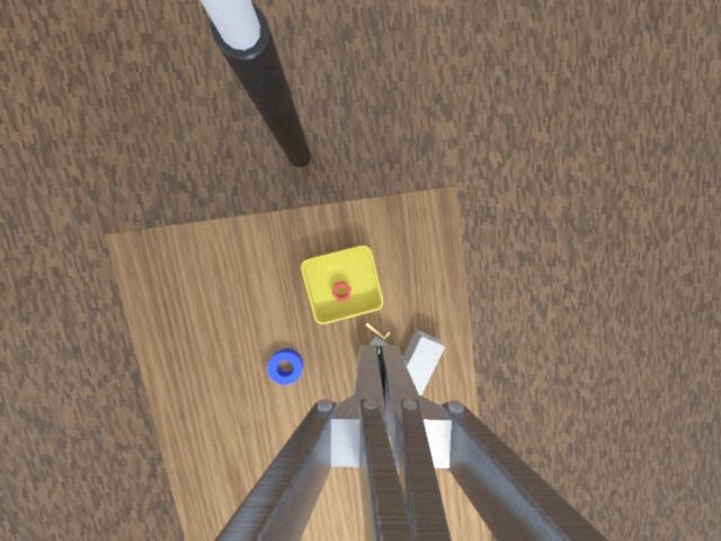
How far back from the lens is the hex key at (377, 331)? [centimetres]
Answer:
Looks like 50.6 centimetres.
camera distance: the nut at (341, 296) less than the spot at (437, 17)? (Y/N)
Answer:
Y
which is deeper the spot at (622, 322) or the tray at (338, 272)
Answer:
Farther: the spot at (622, 322)
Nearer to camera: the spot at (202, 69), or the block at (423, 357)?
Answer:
The nearer one is the block at (423, 357).
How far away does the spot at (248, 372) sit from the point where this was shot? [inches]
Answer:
That's 19.7 inches.
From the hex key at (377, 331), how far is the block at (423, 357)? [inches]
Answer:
About 3.7 inches, straight-line.
